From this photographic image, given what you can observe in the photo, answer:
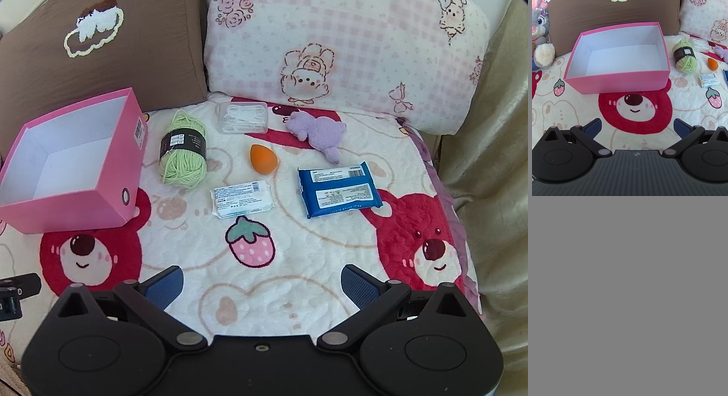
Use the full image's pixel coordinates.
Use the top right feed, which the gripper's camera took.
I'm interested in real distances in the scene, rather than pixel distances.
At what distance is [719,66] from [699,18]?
0.22 m

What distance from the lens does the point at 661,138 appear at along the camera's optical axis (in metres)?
0.29

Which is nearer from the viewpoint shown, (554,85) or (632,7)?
(632,7)

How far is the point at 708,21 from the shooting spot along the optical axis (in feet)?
1.00

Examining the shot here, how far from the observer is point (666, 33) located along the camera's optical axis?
0.41 metres

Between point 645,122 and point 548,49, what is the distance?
529 millimetres

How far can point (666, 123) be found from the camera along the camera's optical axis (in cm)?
30.3

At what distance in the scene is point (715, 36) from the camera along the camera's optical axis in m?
0.35

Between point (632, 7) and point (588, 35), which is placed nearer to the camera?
point (632, 7)

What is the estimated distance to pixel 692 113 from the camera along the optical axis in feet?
0.99

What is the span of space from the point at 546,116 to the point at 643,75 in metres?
0.40

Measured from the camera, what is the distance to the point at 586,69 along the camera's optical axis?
1.342 feet

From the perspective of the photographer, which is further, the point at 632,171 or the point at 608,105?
the point at 608,105

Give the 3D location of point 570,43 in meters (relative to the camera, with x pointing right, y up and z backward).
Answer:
(-0.274, 0.246, -0.419)

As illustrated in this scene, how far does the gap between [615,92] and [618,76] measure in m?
0.09

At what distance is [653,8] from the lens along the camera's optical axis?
309 mm

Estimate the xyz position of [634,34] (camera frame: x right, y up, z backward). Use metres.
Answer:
(0.014, 0.228, -0.363)

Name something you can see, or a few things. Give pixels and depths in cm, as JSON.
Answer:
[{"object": "pink box", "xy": [617, 81], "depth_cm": 28.8}, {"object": "blanket", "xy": [635, 105], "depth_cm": 33.4}]
